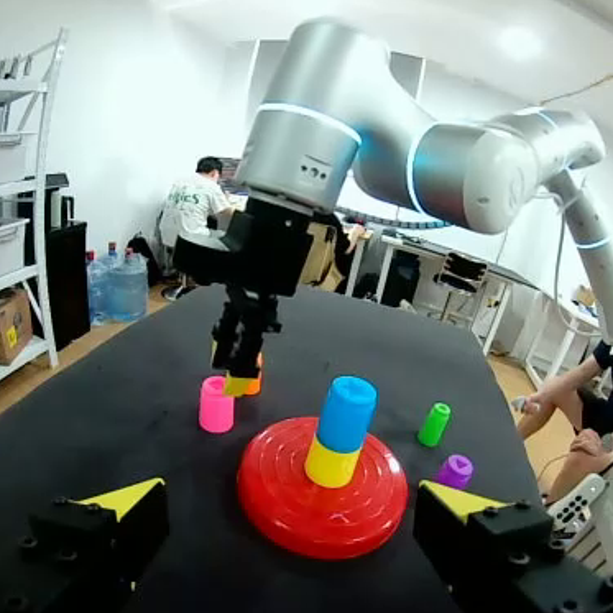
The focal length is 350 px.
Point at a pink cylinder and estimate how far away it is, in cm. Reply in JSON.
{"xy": [217, 408], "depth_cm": 37.1}
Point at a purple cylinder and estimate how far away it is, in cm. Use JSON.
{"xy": [456, 474], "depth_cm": 30.9}
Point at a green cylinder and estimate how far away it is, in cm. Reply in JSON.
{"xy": [436, 421], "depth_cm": 40.0}
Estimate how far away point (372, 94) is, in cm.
21.9
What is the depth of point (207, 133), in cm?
298.7
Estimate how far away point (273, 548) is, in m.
0.266
